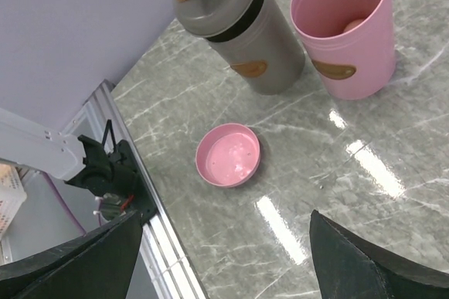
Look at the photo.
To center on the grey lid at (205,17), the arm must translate left.
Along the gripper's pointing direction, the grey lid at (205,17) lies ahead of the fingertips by 29 cm.
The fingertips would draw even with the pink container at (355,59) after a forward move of 25 cm.
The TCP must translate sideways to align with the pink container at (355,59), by 14 cm to the right.
